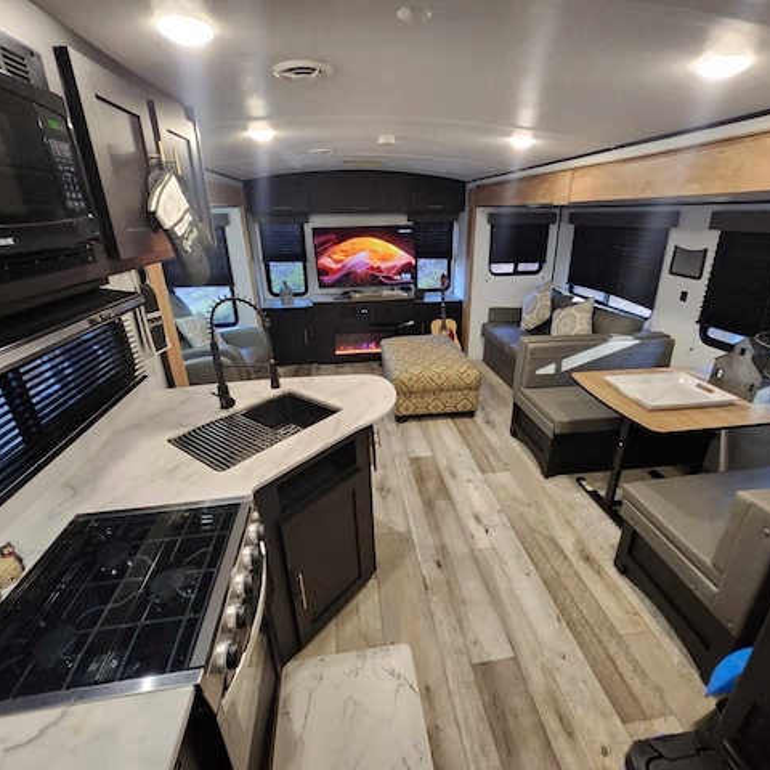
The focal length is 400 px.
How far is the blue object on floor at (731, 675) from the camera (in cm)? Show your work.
Edges: (743, 647), (717, 697)
Physical size ≈ 17.6 cm
Size in the image = √((743 − 717)² + (697 − 647)²) = 56 px
Distance from the camera = focal length × physical size / size in the image = 400 × 17.6 / 56 = 125.7 cm
